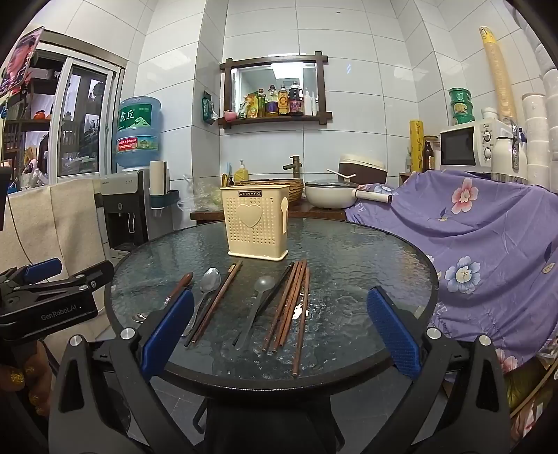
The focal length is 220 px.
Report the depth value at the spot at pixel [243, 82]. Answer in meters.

About 1.309 m.

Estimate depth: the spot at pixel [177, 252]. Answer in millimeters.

About 513 mm.

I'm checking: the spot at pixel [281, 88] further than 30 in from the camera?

Yes.

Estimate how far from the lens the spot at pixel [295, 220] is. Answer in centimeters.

About 85.4 cm.

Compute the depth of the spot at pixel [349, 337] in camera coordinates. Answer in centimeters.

About 22.1 cm.

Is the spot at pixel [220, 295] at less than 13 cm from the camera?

No.

